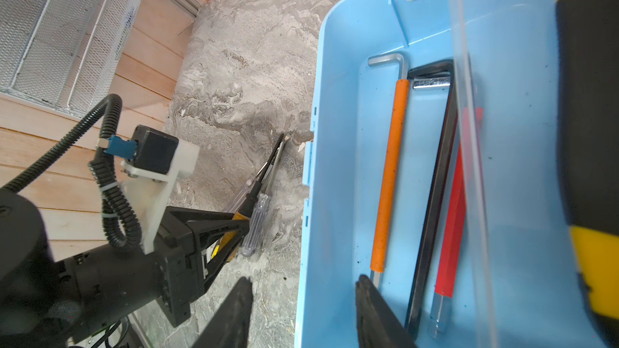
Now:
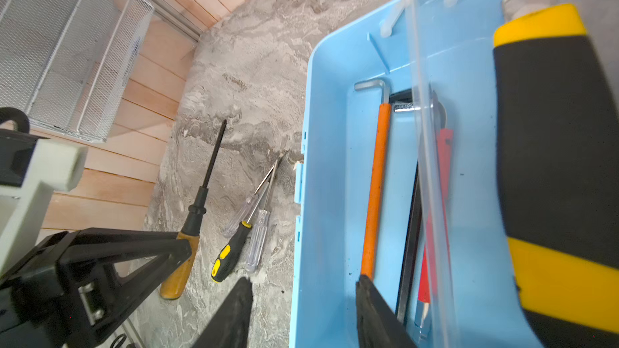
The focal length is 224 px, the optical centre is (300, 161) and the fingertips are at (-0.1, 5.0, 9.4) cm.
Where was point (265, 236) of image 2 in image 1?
[267, 220]
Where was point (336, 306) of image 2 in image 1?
[344, 294]
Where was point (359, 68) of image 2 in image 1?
[375, 40]
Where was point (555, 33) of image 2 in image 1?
out of view
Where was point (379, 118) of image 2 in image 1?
[395, 95]
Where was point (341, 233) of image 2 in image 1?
[350, 219]
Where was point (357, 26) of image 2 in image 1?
out of view
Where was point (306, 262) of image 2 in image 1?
[314, 248]
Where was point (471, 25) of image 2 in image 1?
out of view
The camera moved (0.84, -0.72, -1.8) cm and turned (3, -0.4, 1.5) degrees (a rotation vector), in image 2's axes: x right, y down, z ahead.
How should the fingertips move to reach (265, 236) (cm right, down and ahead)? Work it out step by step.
In image 1: (267, 220)
Lens distortion: small
Corrected for the turn = (267, 220) rotated by (-3, 0.4, -1.5) degrees = (270, 234)
Parallax in x = 270 - 265 = 5 px, too small to triangulate
Estimated depth ≈ 29.3 cm
Right of the camera ≈ -4.5 cm
Down from the camera ≈ 9.1 cm
From the fingertips = (right, down, depth) - fingertips = (-4.5, 9.1, 29.3) - (-0.1, 5.0, 9.4) = (-4.4, 4.1, 19.9) cm
Would closing now pinch that exact spot? no
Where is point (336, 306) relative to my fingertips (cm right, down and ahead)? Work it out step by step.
In image 1: (344, 294)
Lens distortion: small
Corrected for the turn = (344, 294) rotated by (-3, 0.4, -1.5) degrees = (351, 309)
Parallax in x = 351 - 336 = 15 px
Pixels from centre = 351 - 300 = 51 px
Depth = (focal length * move right - pixels from centre * move ahead) / parallax = (224 * 0.84 - 51 * (-1.8)) / 15 = (188.16 - (-91.8)) / 15 = 279.96 / 15 = 18.7 cm
Right of the camera ≈ 3.1 cm
Down from the camera ≈ 11.3 cm
From the fingertips = (right, down, depth) - fingertips = (3.1, 11.3, 18.7) - (-0.1, 5.0, 9.4) = (3.2, 6.3, 9.3) cm
Would closing now pinch that exact spot? no
